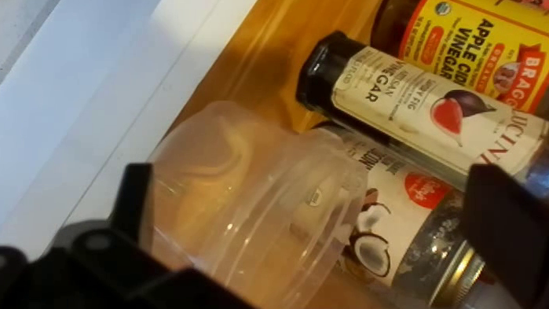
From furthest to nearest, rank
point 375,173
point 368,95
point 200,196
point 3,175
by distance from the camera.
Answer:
point 3,175, point 375,173, point 368,95, point 200,196

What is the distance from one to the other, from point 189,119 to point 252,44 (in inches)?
2.11

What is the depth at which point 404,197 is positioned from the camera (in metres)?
0.37

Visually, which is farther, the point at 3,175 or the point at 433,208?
the point at 3,175

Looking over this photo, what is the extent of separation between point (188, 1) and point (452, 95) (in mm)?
150

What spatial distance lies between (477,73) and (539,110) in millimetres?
40

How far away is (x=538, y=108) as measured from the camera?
362 millimetres

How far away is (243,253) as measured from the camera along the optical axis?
10.02 inches

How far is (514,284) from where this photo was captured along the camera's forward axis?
0.474 feet

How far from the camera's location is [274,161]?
0.853ft

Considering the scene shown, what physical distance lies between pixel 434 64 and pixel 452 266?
0.13 metres

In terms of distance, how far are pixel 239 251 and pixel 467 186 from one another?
114mm

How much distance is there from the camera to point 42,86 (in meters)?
0.68

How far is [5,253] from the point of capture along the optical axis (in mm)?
104

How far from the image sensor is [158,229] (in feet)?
0.82

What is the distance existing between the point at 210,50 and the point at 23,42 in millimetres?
527

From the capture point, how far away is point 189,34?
27.9cm

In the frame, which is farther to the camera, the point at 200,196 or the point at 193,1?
the point at 193,1

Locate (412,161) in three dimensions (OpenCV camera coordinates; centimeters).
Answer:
(8.1, 0.4, 35.7)

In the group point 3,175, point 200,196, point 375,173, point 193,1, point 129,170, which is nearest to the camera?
point 129,170

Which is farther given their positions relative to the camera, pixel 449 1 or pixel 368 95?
pixel 449 1

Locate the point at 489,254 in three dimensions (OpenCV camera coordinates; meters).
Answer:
(0.053, 0.025, 0.155)

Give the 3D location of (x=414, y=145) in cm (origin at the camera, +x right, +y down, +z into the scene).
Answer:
(7.5, -0.6, 33.0)
